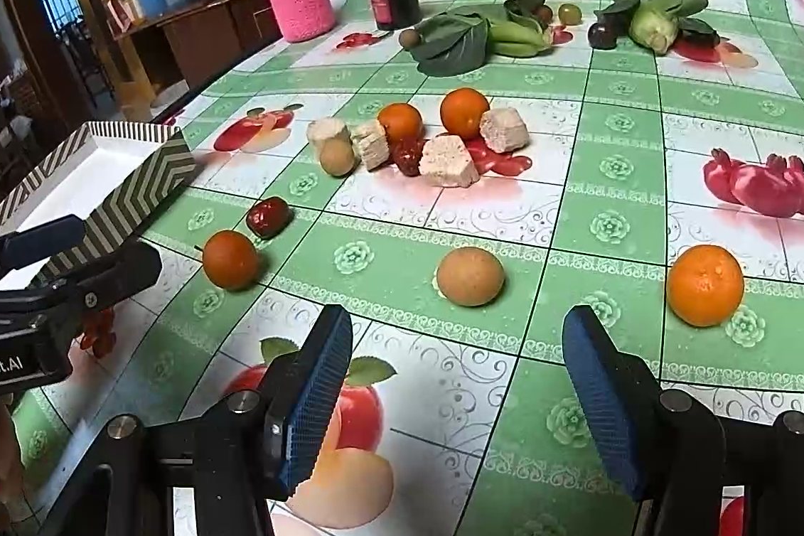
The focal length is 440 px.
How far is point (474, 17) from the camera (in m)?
0.394
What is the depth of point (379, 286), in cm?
20.8
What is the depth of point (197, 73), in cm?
151.9
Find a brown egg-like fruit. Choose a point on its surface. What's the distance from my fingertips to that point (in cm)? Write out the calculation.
Where the fingertips would meet: pixel (453, 324), depth: about 12.9 cm
Brown egg-like fruit: pixel (469, 276), depth: about 18.0 cm
Forward = object depth - fingertip depth = 18.0 - 12.9 = 5.1 cm
Right of the fingertips: about 0.7 cm
Down from the fingertips: about -0.6 cm
Distance = sqrt(forward^2 + right^2 + down^2) = sqrt(5.1^2 + 0.7^2 + (-0.6)^2) = 5.2 cm
